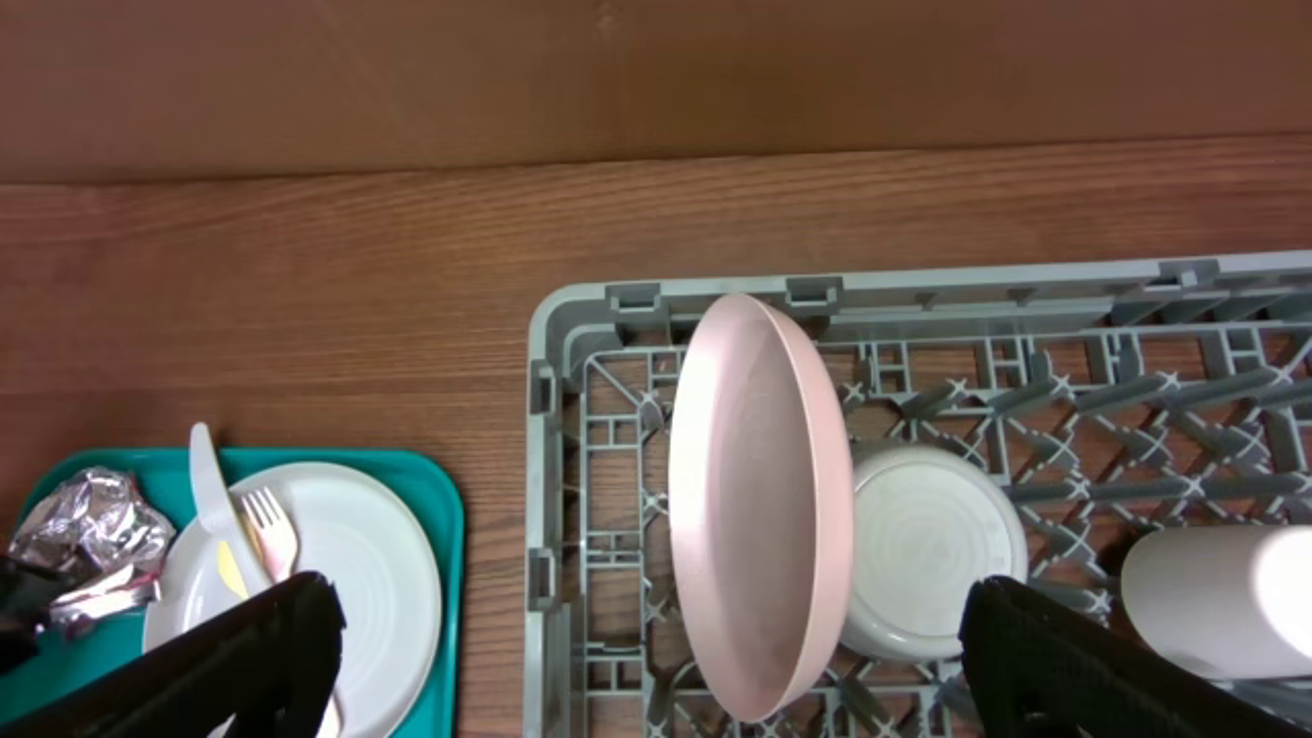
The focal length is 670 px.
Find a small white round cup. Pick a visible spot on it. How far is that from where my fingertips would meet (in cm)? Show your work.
Where the fingertips would meet: pixel (648, 611), depth ≈ 9.5 cm
Small white round cup: pixel (939, 534), depth ≈ 31.1 cm
Forward = object depth − fingertip depth = 31.1 − 9.5 = 21.6 cm
Right of the fingertips ≈ 13.6 cm
Down from the fingertips ≈ 4.4 cm
Straight-line distance = √(forward² + right² + down²) = √(21.6² + 13.6² + 4.4²) = 25.9 cm
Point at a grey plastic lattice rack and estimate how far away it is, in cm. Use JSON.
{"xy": [1103, 378], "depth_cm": 41.0}
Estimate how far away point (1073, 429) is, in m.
0.41
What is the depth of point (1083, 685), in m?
0.07
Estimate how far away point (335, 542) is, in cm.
42.3
